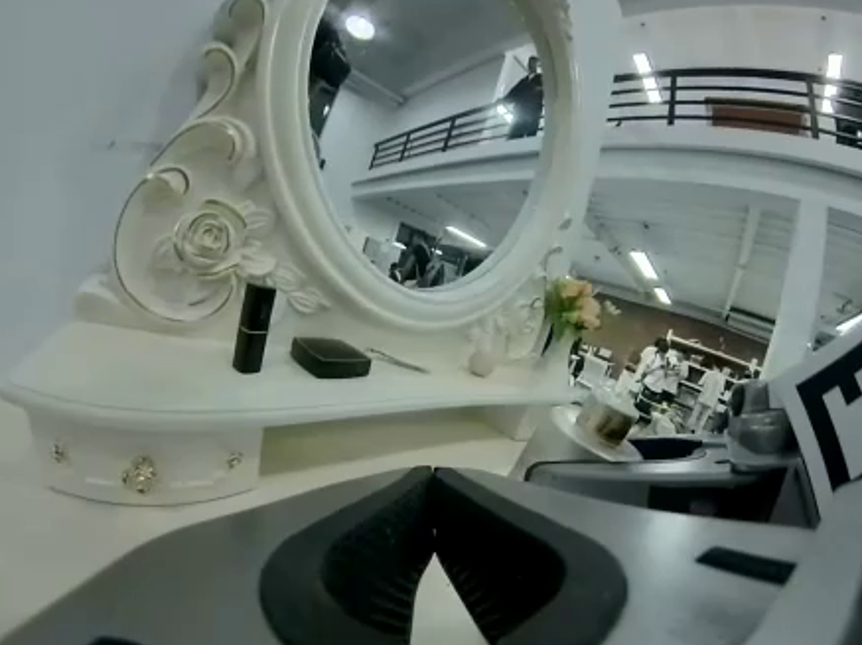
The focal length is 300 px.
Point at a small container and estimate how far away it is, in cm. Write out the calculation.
Position in the image: (326, 356)
Endpoints: (292, 358), (367, 358)
Size in the image = 367 - 292 = 75 px
Real size ~ 7.4 cm
Depth = focal length * real size / size in the image = 300 * 7.4 / 75 = 29.6 cm
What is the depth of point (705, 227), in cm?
254.1
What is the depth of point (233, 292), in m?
0.25
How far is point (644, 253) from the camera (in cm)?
379.4
